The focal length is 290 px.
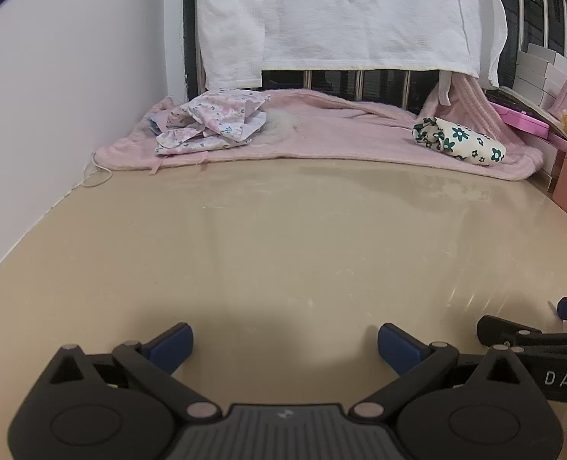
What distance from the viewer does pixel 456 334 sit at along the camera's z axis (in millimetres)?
157

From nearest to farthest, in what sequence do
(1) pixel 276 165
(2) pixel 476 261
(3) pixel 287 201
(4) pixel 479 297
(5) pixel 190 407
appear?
(5) pixel 190 407
(4) pixel 479 297
(2) pixel 476 261
(3) pixel 287 201
(1) pixel 276 165

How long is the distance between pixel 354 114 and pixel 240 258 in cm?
51.8

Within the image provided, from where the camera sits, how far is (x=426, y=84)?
61.7 centimetres

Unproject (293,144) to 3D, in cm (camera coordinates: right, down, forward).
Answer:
(1.5, -12.8, 41.6)

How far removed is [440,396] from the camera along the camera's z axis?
0.055 metres

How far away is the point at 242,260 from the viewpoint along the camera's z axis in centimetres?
21.7

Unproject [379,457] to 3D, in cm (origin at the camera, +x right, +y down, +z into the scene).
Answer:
(1.9, 4.3, 4.0)

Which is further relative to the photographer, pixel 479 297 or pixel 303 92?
pixel 303 92

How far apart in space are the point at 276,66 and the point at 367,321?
1.923ft

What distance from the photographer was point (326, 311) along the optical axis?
0.576 feet

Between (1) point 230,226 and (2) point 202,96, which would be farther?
(2) point 202,96

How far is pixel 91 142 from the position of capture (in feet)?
1.321

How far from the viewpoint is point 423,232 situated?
0.258m

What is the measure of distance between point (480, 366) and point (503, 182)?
50.4 centimetres

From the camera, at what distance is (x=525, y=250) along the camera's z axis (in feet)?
0.787

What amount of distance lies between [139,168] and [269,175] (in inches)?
7.97

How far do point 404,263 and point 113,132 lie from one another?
1.799 feet

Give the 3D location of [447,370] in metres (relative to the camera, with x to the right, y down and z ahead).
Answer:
(0.053, 0.044, 0.073)

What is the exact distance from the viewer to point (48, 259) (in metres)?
0.212

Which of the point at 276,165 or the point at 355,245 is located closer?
the point at 355,245

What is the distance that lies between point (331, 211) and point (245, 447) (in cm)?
25.3

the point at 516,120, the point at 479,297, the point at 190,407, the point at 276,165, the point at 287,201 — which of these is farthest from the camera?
the point at 516,120
